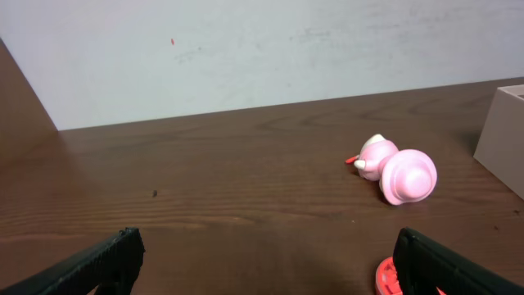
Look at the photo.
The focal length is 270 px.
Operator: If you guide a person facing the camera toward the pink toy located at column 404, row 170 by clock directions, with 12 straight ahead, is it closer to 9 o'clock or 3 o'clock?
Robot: 9 o'clock
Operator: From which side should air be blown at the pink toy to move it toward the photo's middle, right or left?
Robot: right
